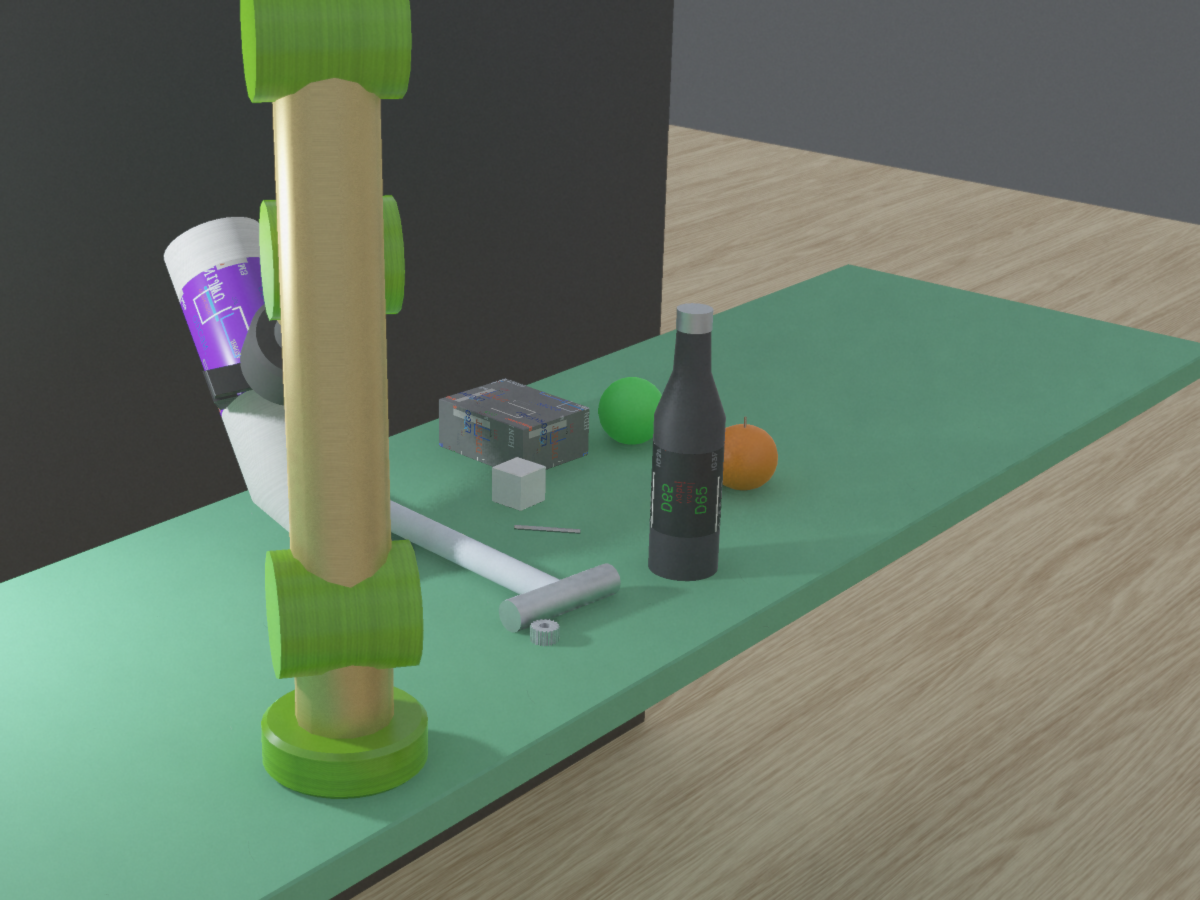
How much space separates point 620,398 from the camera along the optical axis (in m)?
1.997

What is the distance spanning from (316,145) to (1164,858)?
1.954 meters

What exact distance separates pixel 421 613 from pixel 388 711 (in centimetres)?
8.8

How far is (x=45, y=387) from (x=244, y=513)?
0.348 metres

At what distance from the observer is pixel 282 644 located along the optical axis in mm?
1346

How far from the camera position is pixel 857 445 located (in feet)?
6.721

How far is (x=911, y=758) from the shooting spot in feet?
10.010

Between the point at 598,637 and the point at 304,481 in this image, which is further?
the point at 598,637

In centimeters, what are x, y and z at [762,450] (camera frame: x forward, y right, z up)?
(189.9, 15.0, 0.0)

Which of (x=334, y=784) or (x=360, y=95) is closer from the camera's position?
(x=360, y=95)

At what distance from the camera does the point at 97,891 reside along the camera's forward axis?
127.8 centimetres

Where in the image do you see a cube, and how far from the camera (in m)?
[518,483], 1.857 m

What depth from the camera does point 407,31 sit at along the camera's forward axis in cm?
126.2

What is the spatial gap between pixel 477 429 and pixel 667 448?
0.321 metres

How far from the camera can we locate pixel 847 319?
96.20 inches

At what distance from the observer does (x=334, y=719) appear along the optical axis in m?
1.390

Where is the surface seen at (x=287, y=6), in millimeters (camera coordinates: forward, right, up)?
(1242, -189, 268)

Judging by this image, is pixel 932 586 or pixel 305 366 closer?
pixel 305 366
